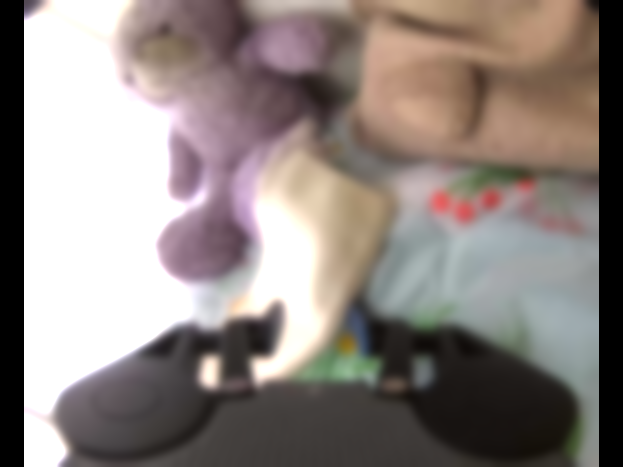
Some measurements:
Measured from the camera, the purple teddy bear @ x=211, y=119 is 276 mm away.
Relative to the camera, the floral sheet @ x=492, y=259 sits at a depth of 105 mm.
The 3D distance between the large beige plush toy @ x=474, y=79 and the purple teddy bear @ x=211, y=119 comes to 268 mm.
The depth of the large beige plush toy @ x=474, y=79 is 103 mm.
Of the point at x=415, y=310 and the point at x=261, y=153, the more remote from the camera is the point at x=261, y=153.
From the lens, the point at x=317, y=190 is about 175 mm away.
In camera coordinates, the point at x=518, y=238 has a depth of 98 mm.
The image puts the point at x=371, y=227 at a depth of 160 mm.
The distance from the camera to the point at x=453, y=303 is 111 mm.
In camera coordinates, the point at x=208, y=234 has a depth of 278 mm.
